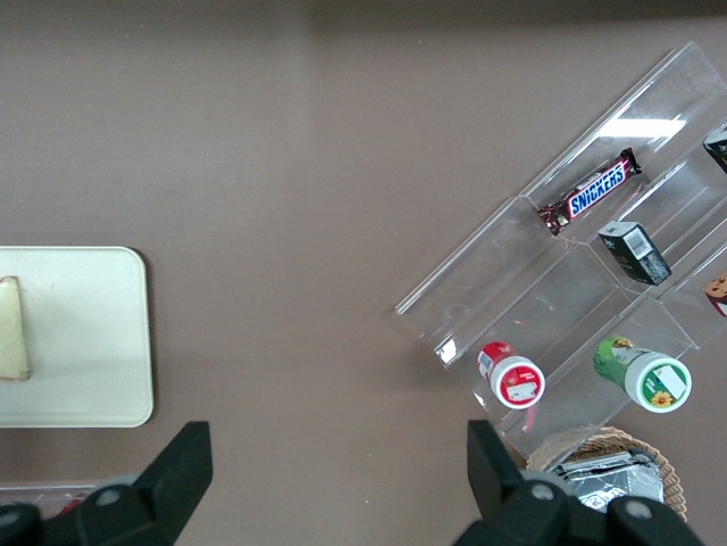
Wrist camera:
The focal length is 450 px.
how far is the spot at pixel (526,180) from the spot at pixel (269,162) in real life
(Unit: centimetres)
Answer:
Just about 34.5 centimetres.
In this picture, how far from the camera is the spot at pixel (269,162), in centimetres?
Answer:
The camera is 60.4 centimetres from the spot at pixel (269,162).
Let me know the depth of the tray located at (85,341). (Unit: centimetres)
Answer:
Its depth is about 63.9 centimetres.
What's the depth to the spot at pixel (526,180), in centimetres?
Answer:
Close to 60.6 centimetres.
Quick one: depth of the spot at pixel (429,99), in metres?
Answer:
It's about 0.595 metres away.
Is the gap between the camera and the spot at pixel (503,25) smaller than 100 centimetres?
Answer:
yes
